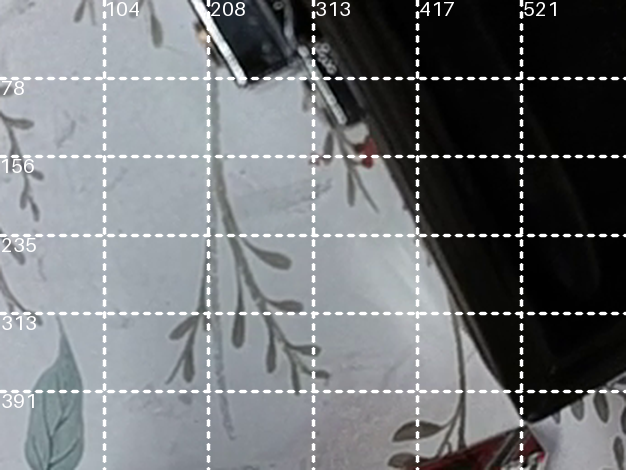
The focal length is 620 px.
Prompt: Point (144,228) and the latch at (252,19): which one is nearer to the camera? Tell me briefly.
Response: Going with the latch at (252,19).

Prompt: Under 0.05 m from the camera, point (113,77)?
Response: No.

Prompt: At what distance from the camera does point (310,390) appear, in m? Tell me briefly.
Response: Around 0.088 m.

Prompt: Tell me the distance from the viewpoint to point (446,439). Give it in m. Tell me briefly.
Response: Roughly 0.090 m from the viewpoint.

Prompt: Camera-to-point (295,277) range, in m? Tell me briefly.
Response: Close to 0.085 m.

